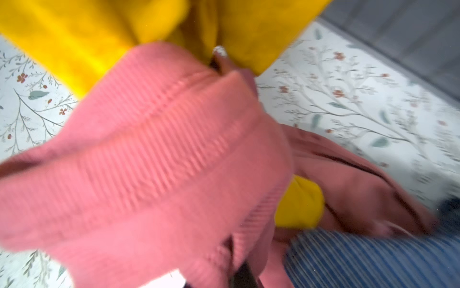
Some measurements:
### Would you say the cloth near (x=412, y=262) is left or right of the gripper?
right

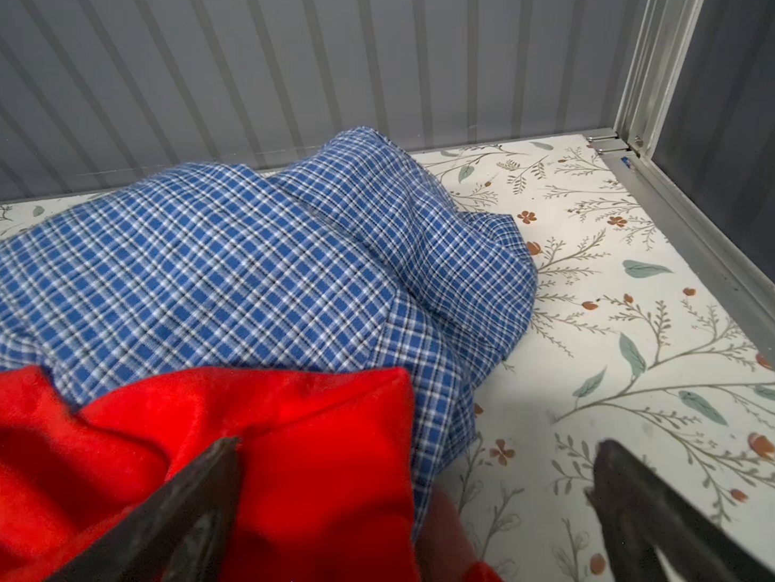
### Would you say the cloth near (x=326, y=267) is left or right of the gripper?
left

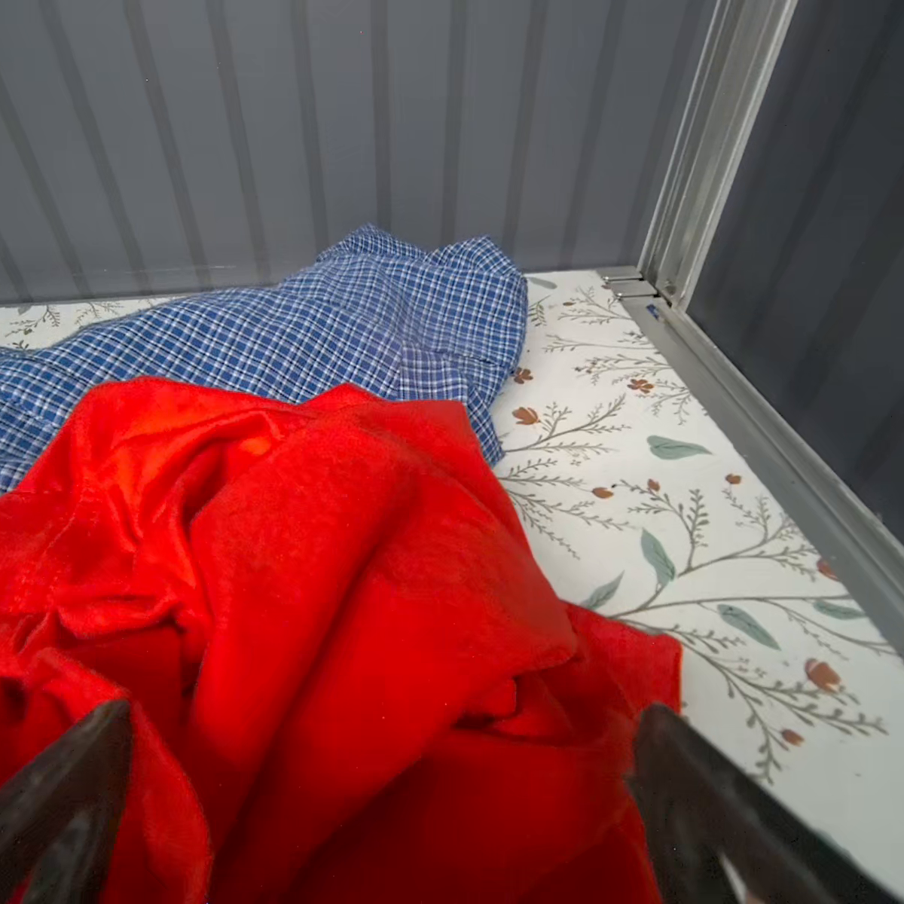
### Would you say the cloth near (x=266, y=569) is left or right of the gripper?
left

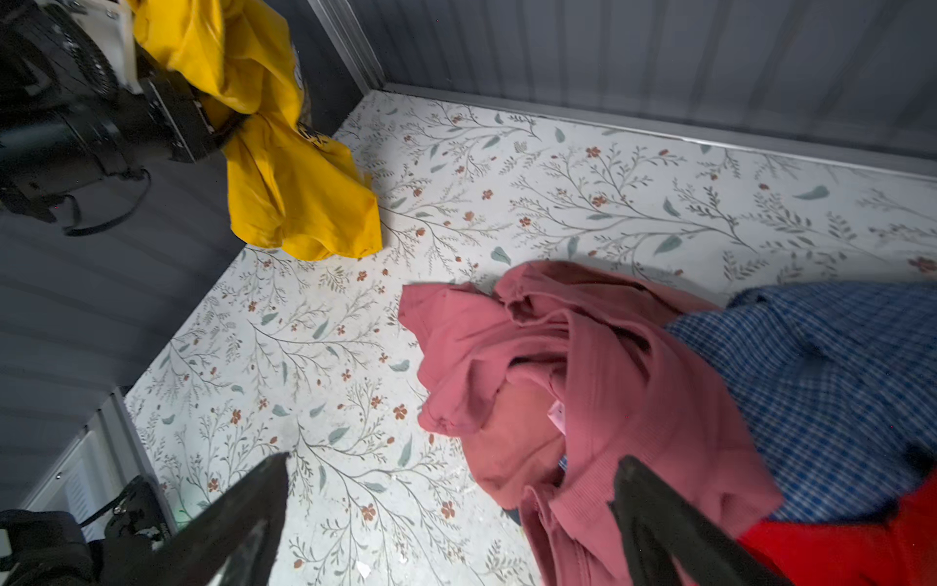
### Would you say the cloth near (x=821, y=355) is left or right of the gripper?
right

